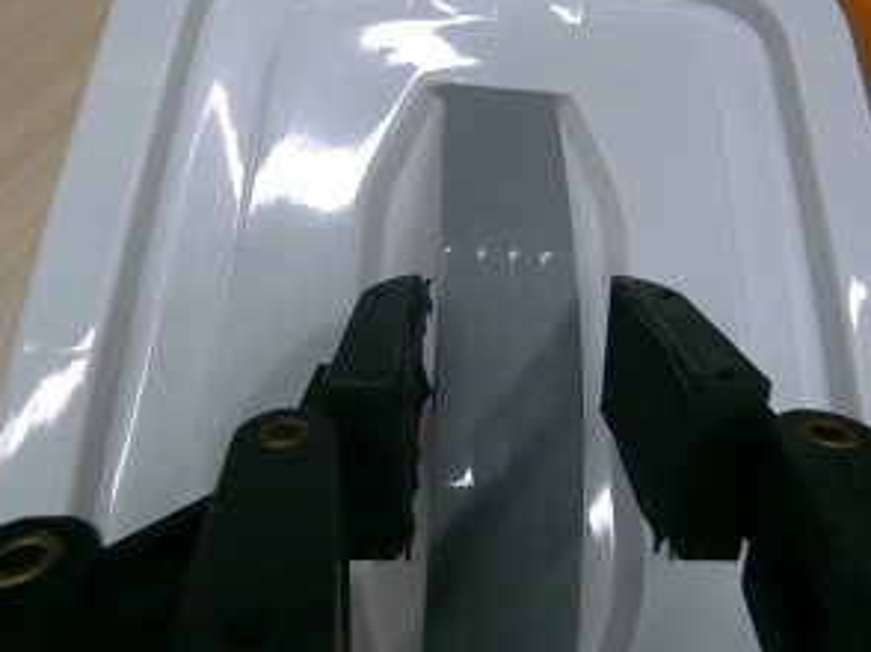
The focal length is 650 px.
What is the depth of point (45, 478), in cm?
9.7
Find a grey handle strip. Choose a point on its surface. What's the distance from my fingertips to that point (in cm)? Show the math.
Where the fingertips would meet: pixel (517, 342), depth: about 11.4 cm
Grey handle strip: pixel (508, 472), depth: about 9.3 cm
Ahead = object depth - fingertip depth = 9.3 - 11.4 = -2.1 cm
Right of the fingertips: about -0.3 cm
Down from the fingertips: about 1.8 cm
Total distance = sqrt(ahead^2 + right^2 + down^2) = sqrt((-2.1)^2 + (-0.3)^2 + 1.8^2) = 2.8 cm
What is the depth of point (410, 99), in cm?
14.5
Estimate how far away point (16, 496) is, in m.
0.10
